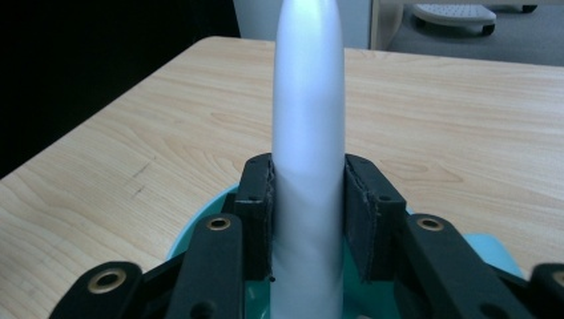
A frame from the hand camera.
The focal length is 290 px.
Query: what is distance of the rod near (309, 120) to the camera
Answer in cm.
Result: 8.6
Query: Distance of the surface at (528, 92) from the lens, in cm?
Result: 27.3
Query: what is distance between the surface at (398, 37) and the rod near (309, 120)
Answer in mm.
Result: 1725
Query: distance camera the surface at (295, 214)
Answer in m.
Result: 0.088
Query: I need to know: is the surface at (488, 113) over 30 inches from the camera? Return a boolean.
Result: false
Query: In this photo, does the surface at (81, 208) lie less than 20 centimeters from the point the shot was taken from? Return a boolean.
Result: false
